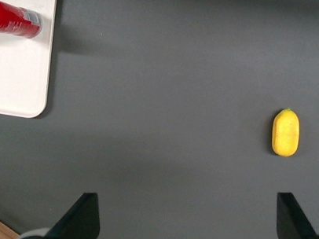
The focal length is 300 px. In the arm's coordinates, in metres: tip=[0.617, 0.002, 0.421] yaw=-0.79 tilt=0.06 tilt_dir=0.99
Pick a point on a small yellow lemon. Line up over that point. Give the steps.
Small yellow lemon: pixel (285, 132)
Spot straight below the gripper: (202, 107)
Offset right in the image ≈ 0.147 m
Offset up in the image ≈ -0.042 m
Image right, in the arm's axes = (cos(yaw), sin(yaw)) = (cos(-0.79), sin(-0.79)) = (0.704, -0.710)
Image up, in the arm's axes = (-sin(yaw), cos(yaw)) = (0.710, 0.704)
Move = offset right * image right + offset up * image up = 0.147 * (0.704, -0.710) + (-0.042) * (0.710, 0.704) = (0.074, -0.134) m
Goal = tip + move = (0.617, 0.002) + (0.074, -0.134) = (0.691, -0.132) m
Distance to move = sqrt(0.074^2 + (-0.134)^2) = 0.153 m
Already lined up (within 0.02 m)? 0.153 >= 0.02, so no
